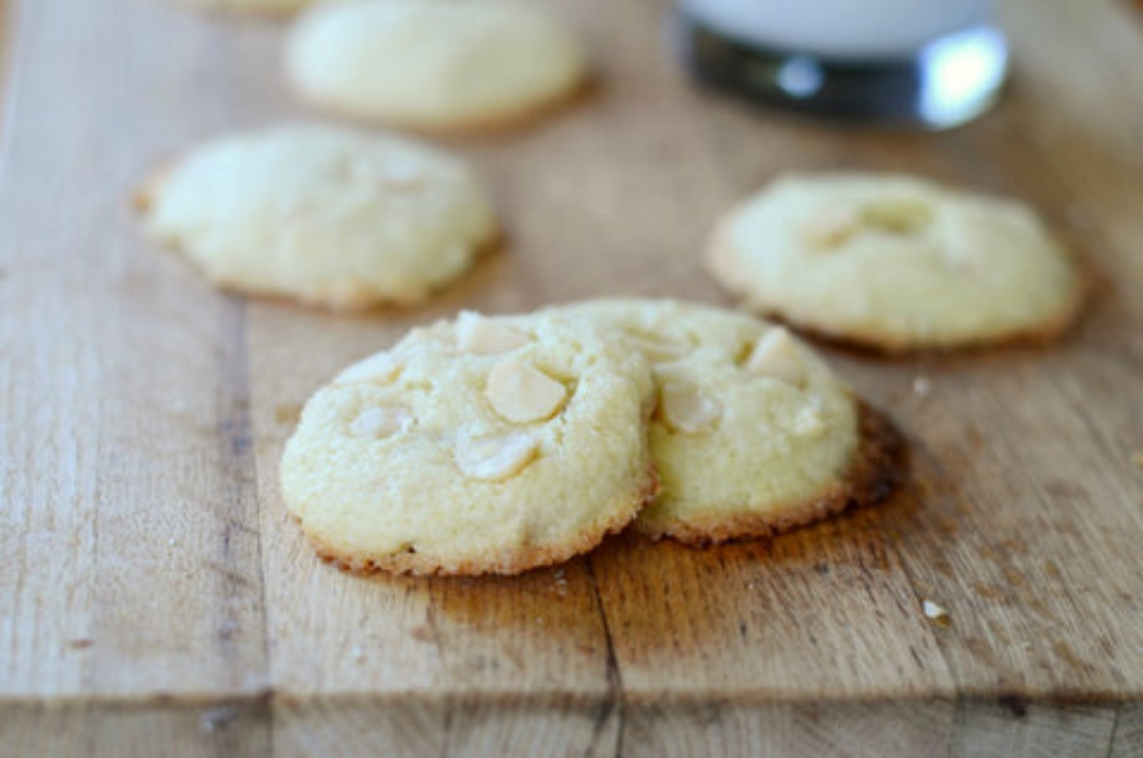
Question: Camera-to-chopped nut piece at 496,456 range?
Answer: ~307 millimeters

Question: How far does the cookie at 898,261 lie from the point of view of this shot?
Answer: ~379 millimeters

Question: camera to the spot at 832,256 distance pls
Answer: ~382 millimeters

